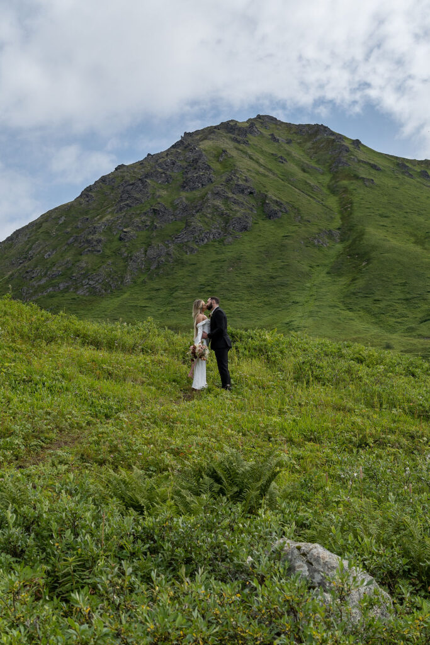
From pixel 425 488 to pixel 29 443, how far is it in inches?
311

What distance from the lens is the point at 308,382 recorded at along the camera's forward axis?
48.0 ft

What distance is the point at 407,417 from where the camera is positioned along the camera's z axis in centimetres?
1102

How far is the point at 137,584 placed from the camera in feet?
10.9

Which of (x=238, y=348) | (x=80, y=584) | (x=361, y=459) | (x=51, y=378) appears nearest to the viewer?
(x=80, y=584)

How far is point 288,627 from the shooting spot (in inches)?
109

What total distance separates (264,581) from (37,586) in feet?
6.91

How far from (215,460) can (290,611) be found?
12.5ft

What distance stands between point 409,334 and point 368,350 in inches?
1855

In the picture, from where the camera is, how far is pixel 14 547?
409 centimetres

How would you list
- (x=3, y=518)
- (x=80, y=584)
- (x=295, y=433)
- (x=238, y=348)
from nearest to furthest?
(x=80, y=584)
(x=3, y=518)
(x=295, y=433)
(x=238, y=348)

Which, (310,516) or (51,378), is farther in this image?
(51,378)

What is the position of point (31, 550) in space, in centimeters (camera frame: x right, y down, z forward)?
(-203, 251, 403)

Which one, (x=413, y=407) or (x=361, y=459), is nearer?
(x=361, y=459)

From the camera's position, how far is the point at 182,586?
10.4 ft

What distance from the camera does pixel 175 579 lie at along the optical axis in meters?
3.85

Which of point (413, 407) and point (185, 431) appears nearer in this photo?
point (185, 431)

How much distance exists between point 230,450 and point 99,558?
320cm

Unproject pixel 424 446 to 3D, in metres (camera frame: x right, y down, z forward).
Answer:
(5.21, 3.08, 9.11)

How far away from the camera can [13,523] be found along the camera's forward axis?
4.39m

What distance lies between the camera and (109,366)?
13844 mm

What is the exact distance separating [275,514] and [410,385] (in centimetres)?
1162

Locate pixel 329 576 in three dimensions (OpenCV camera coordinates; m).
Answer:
(1.04, 2.30, 3.32)
